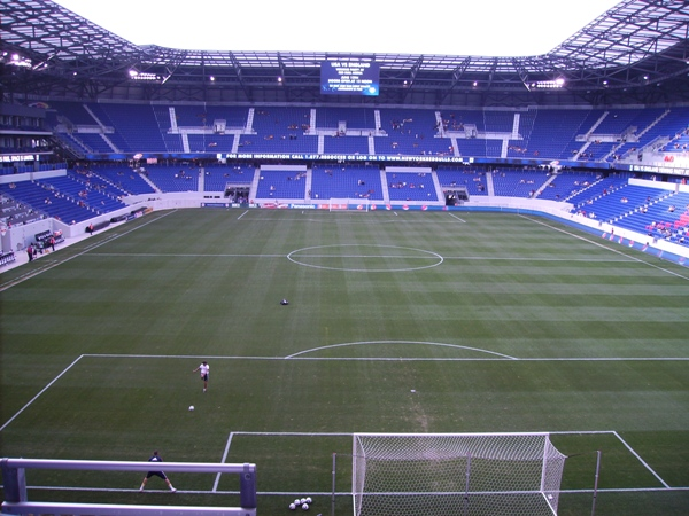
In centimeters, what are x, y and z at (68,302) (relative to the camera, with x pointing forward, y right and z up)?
(2759, -1395, -223)

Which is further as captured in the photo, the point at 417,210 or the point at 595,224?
the point at 417,210

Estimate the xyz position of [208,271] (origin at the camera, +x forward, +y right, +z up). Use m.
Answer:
(34.66, -8.63, -0.84)

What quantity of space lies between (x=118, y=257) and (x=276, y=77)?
4394 cm

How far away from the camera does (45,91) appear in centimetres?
6806

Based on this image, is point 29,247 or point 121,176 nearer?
point 29,247

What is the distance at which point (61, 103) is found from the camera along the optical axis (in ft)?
231

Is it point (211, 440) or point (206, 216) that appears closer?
point (211, 440)

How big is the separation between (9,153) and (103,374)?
129 feet

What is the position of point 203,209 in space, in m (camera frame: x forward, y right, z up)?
(65.00, -16.74, 5.81)

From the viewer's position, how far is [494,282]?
1304 inches

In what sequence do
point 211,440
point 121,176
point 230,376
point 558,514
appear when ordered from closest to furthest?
point 558,514 → point 211,440 → point 230,376 → point 121,176

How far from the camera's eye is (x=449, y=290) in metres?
31.2

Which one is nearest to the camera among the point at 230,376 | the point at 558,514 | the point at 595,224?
the point at 558,514

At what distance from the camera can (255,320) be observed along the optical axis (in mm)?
25656

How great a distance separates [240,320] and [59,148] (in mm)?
47533

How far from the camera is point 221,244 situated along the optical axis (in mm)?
43031

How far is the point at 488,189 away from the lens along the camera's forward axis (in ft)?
240

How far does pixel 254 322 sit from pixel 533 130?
6578 cm

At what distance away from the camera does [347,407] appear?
58.0ft

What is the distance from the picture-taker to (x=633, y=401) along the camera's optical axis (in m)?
18.3

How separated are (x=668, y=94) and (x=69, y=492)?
7529 centimetres

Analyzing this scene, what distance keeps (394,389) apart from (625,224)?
133 ft
